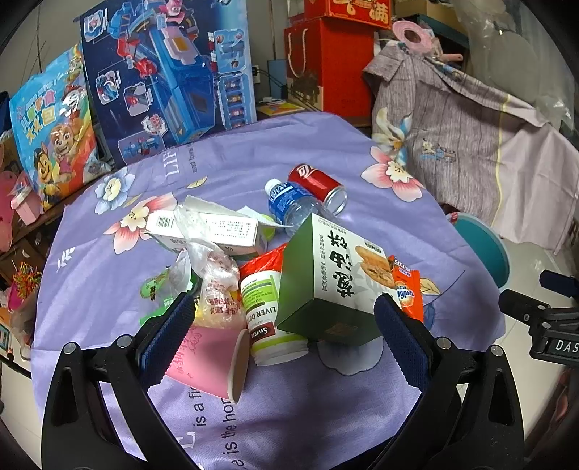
How distant is pixel (248, 252) from pixel (366, 326) (centimeters)? A rough figure will do.
=> 15
From where this photo was taken, how far away is pixel (295, 223) (centimeters)? A rough figure will do.
=> 30
Is pixel (366, 326) less than 7 centimeters from the camera? Yes or no?
=> no
How much is the distance from pixel (295, 223) to pixel (465, 273) (centimeters)? A rough figure will do.
=> 27
Order pixel (231, 356) and pixel (394, 360) by distance to the camera: which is closest?
=> pixel (231, 356)
I want to know how far pixel (231, 356) is from pixel (394, 360). Use centimeters. A rough figure will do.
=> 17
So how far away from us is pixel (465, 273) in this picture (centimeters)? A rough figure will do.
=> 25
How far away does pixel (216, 304) sit from the point where this was shot (centimeters)? A rough figure will do.
=> 21
